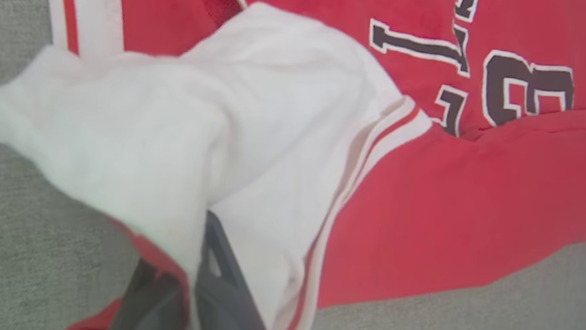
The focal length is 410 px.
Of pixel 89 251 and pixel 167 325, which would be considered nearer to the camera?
pixel 167 325

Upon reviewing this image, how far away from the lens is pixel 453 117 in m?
0.219

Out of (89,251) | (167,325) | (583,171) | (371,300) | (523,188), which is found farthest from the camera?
(583,171)

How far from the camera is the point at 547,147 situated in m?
0.253

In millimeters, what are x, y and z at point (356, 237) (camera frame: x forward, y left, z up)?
(179, -25, -30)

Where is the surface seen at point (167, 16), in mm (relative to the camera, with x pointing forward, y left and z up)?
(144, 44, 53)

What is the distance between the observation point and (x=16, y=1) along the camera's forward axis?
12.2cm

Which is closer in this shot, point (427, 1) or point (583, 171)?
point (427, 1)

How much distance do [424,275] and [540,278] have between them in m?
0.104

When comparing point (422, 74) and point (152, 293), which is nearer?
point (152, 293)

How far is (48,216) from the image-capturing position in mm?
122

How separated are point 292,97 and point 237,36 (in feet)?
0.093

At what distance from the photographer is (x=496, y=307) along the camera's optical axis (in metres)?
0.246

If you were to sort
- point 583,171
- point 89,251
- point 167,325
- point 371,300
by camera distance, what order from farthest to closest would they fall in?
point 583,171
point 371,300
point 89,251
point 167,325

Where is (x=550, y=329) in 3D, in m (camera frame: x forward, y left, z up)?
(0.279, -0.156, -0.102)

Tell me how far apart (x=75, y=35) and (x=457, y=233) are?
185mm

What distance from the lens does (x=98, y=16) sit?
0.134 metres

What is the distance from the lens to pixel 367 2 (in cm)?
19.5

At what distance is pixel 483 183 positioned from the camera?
0.722 feet

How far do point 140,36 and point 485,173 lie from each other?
0.570ft

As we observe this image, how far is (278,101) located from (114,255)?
0.076 metres

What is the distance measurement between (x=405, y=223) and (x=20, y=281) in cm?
15.6

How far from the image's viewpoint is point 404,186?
19.3 centimetres
